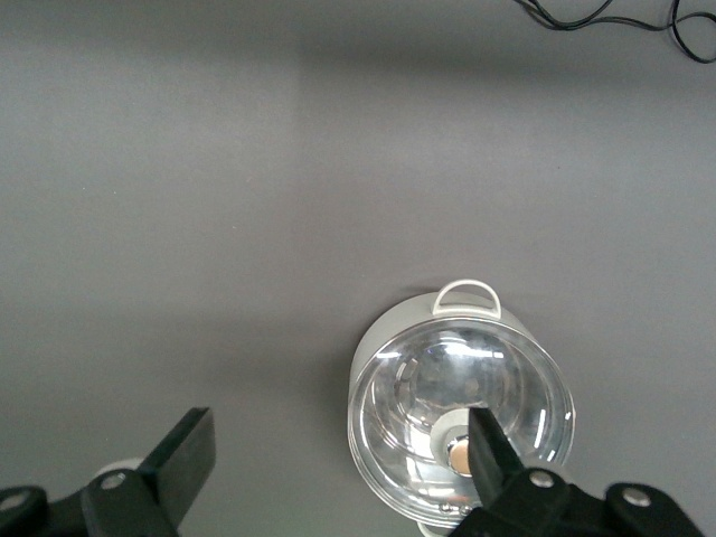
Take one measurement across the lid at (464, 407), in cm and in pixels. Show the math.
Real span ≈ 23.2 cm
Edges: (359, 470), (549, 357)
Span in pixels = √((549 − 359)² + (470 − 357)²) = 221 px
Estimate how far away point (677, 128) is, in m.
0.53
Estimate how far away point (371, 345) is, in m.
0.49
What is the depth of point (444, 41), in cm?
52.7
